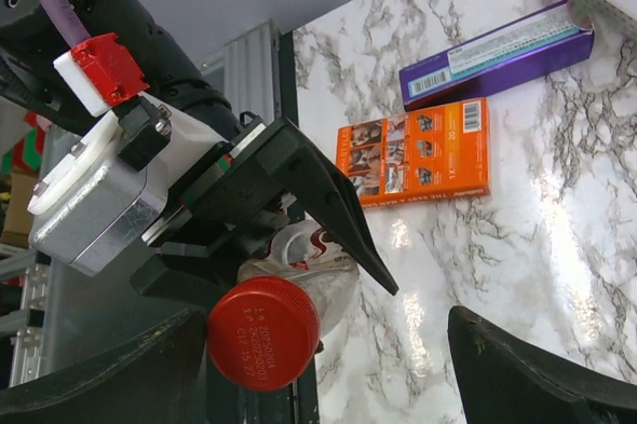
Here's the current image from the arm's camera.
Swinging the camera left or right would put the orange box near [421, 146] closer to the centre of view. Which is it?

right

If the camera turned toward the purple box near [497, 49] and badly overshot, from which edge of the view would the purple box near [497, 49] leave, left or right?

left

